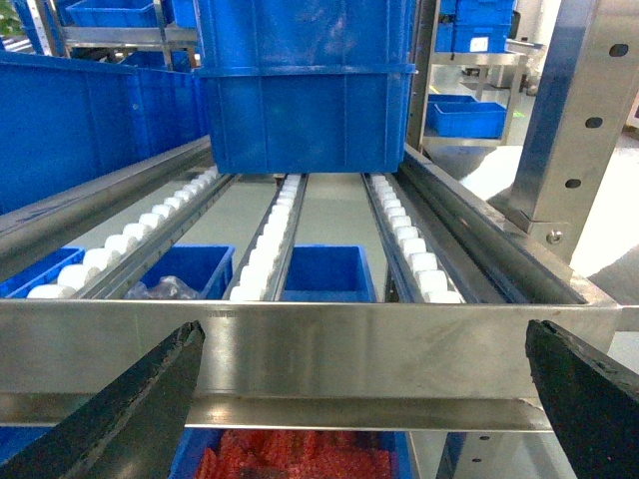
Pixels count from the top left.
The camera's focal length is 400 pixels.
Compared with point [579, 430], point [535, 192] is farther from the lens by 9.9 in.
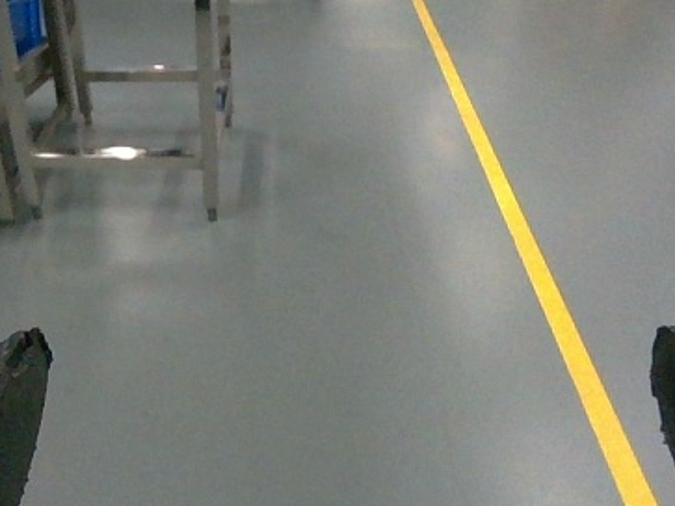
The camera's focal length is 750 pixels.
Compared with point [41, 389], point [532, 313] is farther from the lens by 63.4 in.
